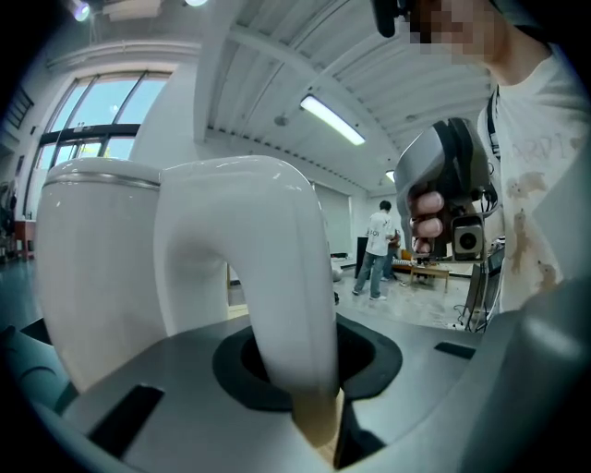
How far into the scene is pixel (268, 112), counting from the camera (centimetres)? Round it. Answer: Roughly 183 centimetres from the viewpoint.
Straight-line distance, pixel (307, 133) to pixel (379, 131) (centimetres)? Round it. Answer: Close to 134 centimetres.
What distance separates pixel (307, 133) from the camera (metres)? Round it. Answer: I'd estimate 2.37 metres.
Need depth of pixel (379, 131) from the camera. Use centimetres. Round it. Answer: About 192 centimetres from the camera.
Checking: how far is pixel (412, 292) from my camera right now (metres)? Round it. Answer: The depth is 2.24 metres.
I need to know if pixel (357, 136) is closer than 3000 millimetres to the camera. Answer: yes
